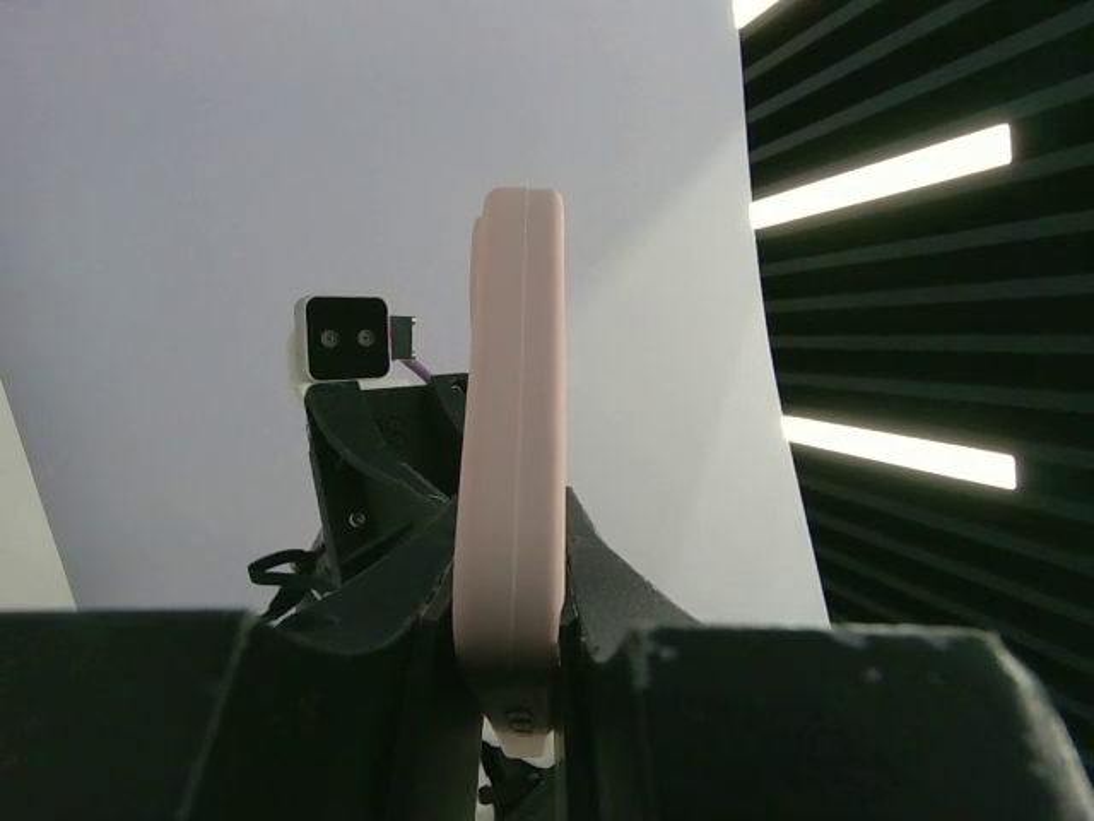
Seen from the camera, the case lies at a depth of 91 millimetres.
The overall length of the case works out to 96 millimetres.
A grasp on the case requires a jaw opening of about 14 millimetres.
